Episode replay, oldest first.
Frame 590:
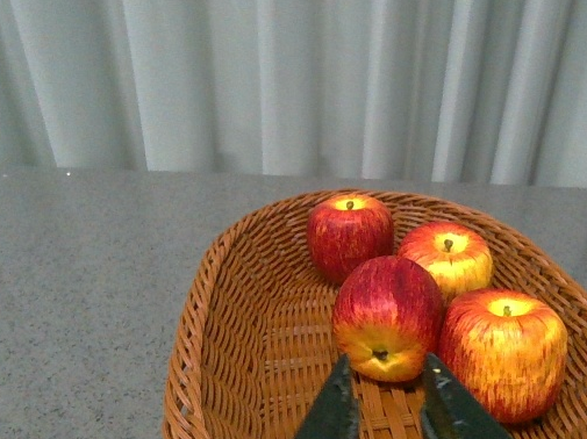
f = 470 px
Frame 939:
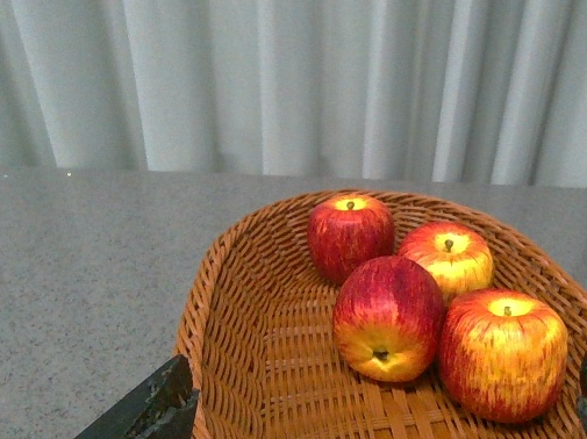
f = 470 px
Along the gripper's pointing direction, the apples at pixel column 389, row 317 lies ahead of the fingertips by 13.0cm.
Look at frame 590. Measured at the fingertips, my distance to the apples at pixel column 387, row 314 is 15.6cm.
